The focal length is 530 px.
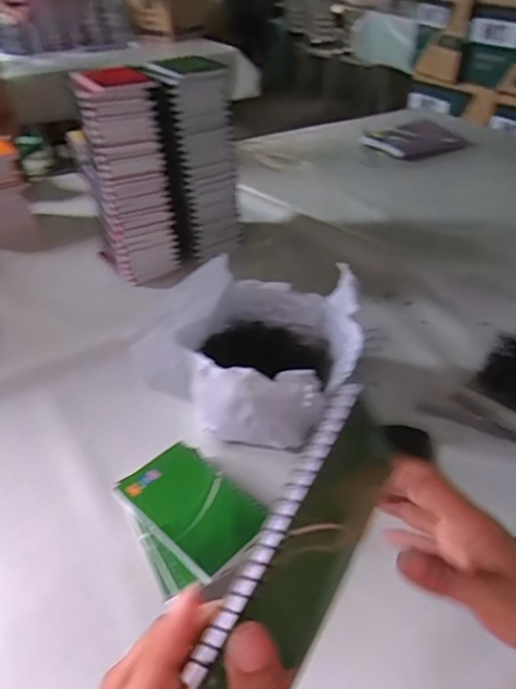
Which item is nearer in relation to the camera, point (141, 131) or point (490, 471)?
point (490, 471)

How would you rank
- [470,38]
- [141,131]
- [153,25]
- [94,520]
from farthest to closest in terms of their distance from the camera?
[153,25] → [470,38] → [141,131] → [94,520]

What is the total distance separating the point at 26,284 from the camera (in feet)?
2.725

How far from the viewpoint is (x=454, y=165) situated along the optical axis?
1.238 meters

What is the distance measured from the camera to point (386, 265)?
85.5 centimetres

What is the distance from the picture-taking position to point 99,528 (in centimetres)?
49.3

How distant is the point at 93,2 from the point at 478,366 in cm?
260.7

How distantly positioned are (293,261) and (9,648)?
2.368ft

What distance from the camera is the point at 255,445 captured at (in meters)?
0.551

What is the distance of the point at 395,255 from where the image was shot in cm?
84.7

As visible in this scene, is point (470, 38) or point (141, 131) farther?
point (470, 38)

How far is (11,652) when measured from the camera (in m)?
0.411

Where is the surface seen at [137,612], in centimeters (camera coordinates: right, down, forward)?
(-9.7, 21.6, 43.1)

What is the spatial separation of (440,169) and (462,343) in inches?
27.40

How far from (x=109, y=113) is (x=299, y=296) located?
0.356 metres

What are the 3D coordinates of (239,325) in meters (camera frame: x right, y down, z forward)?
(-0.024, -0.024, 0.682)

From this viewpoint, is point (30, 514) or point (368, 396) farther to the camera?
point (368, 396)

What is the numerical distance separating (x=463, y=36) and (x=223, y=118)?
1.430 m

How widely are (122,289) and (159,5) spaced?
2.116 metres

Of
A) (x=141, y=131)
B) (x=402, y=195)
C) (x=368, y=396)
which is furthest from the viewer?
(x=402, y=195)

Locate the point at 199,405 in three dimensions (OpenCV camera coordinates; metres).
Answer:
(-0.062, 0.064, 0.559)

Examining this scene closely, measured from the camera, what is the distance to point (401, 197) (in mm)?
1288

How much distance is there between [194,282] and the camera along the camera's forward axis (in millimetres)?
617
